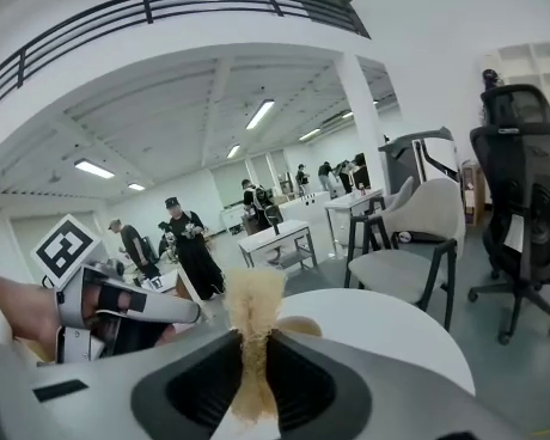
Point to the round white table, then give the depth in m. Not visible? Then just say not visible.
<395, 337>, 0.25m
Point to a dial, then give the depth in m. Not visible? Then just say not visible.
not visible
